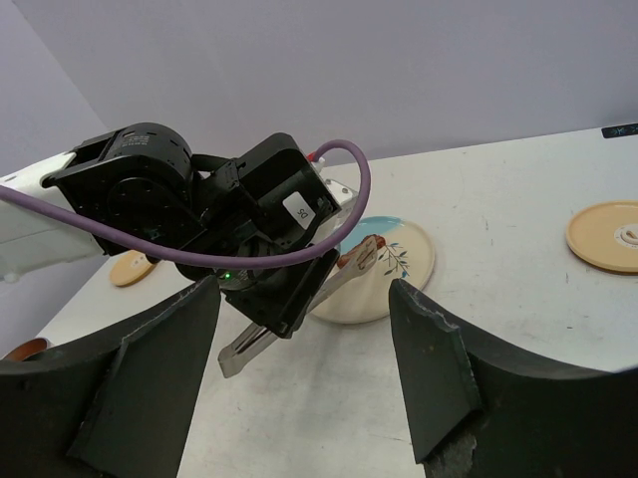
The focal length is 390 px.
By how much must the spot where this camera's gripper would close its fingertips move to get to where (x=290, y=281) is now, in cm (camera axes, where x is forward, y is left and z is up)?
(20.8, 2.0, -1.7)

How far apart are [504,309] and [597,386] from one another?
1.450 ft

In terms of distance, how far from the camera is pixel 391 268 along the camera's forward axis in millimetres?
544

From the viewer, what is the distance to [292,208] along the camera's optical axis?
10.57 inches

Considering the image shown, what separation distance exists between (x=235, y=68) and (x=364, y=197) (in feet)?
2.10

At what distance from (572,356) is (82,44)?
104.8cm

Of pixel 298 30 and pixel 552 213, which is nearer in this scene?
pixel 552 213

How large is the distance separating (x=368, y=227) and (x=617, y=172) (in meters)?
0.36

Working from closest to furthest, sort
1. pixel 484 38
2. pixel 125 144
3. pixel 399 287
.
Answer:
1. pixel 399 287
2. pixel 125 144
3. pixel 484 38

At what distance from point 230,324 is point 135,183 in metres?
0.40

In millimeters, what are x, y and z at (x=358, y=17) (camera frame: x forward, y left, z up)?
(638, -64, 375)

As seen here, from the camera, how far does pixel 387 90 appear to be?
71.0cm

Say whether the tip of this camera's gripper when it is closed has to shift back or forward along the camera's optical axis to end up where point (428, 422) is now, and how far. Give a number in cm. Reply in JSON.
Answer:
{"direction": "back", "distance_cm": 5.1}

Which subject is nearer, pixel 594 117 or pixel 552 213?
pixel 552 213

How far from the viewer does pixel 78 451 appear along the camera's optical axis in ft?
0.22

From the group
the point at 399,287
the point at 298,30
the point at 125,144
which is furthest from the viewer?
the point at 298,30

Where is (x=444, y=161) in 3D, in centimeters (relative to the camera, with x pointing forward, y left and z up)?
(71.0, -22.7, 15.2)

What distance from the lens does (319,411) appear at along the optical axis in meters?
0.43

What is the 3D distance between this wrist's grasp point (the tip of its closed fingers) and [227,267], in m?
0.10

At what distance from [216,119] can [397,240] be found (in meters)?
0.53

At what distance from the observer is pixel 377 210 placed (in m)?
0.67

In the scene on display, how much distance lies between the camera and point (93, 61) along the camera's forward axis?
864 millimetres

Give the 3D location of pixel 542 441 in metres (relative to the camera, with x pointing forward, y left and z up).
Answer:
(0.054, -0.031, -0.028)

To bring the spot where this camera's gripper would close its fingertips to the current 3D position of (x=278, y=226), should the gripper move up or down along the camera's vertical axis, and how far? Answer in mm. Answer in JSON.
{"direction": "up", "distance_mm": 29}

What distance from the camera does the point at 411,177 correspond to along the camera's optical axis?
0.71 m

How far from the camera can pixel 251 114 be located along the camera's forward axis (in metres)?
0.84

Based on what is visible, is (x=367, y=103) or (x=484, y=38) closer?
(x=484, y=38)
